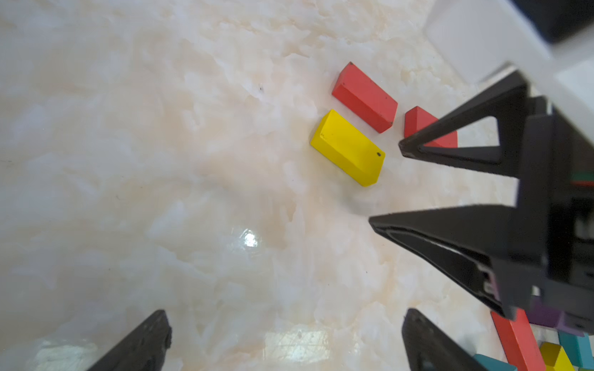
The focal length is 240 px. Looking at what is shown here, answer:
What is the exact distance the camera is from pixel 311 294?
0.536 ft

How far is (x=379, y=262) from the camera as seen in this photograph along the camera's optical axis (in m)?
0.20

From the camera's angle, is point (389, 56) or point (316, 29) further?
point (389, 56)

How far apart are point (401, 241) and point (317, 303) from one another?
0.07m

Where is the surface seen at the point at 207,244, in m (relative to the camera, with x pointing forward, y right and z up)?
(0.142, -0.054, -0.033)

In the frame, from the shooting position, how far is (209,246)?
0.14 m

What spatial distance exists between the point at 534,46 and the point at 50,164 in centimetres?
19.5

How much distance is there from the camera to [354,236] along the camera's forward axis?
191 mm

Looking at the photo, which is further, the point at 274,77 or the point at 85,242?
the point at 274,77

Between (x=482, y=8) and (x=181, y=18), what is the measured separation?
0.18 m

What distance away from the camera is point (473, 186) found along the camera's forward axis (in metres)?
0.28

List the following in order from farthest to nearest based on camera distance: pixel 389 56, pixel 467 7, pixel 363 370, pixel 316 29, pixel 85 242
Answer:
pixel 389 56
pixel 316 29
pixel 363 370
pixel 85 242
pixel 467 7

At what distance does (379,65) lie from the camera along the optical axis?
0.26m

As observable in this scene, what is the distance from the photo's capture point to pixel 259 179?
0.17m

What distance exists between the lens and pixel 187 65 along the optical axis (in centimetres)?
16.2

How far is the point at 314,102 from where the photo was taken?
8.07 inches

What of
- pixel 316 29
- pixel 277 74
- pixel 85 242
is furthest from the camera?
pixel 316 29

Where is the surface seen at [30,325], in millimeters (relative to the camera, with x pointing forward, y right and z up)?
(102, -119, -59)

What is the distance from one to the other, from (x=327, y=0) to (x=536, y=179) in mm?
236

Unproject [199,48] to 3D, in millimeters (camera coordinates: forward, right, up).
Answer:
(170, -70, 92)

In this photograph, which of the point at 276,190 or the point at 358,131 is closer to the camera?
the point at 276,190

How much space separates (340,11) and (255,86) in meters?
0.14

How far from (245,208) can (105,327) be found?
0.296ft
